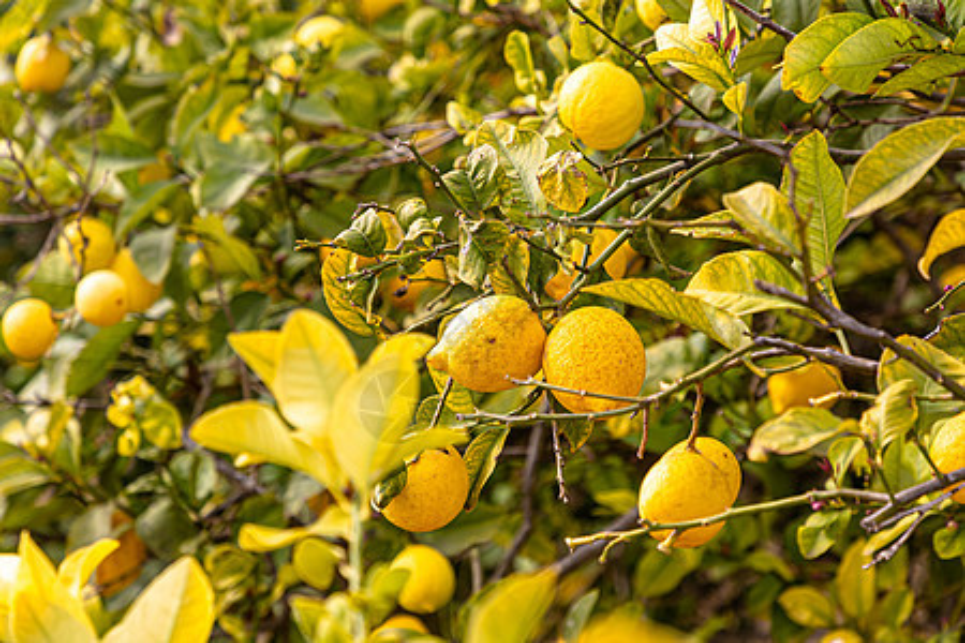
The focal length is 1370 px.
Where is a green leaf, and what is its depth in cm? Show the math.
Position in the image: (674, 307)
Opposite edges: (584, 288), (747, 333)
Size in pixels = √((747 − 584)² + (333 − 288)²) = 169 px
Actual size ≈ 10.7 cm
Depth = focal length × actual size ÷ size in pixels = 1370 × 10.7 ÷ 169 = 86.7 cm
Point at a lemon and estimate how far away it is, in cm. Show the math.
Position in the image: (490, 344)
Opposite edges: (429, 365), (541, 326)
Size in pixels = √((541 − 429)² + (365 − 326)²) = 119 px
Actual size ≈ 7.6 cm
Depth = focal length × actual size ÷ size in pixels = 1370 × 7.6 ÷ 119 = 87.5 cm
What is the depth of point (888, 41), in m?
0.953
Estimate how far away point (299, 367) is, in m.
0.704
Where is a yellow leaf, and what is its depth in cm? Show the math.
Position in the image: (258, 438)
Opposite edges: (202, 416), (331, 472)
Size in pixels = √((331 − 202)² + (472 − 416)²) = 141 px
Actual size ≈ 7.3 cm
Depth = focal length × actual size ÷ size in pixels = 1370 × 7.3 ÷ 141 = 70.9 cm
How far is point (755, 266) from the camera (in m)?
0.869
